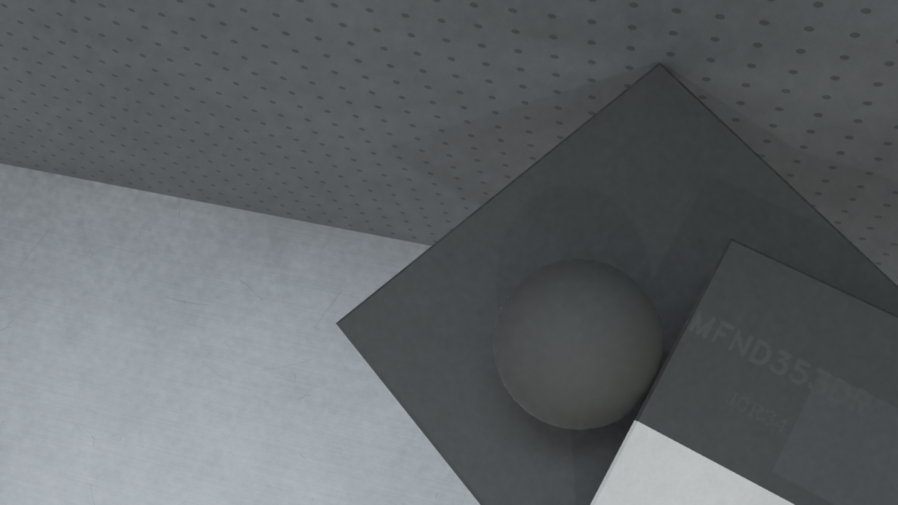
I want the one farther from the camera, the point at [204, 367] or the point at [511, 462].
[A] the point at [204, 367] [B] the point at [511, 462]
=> A
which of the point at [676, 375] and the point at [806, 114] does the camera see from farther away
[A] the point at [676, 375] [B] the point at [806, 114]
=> B
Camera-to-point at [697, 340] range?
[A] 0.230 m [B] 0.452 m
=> A
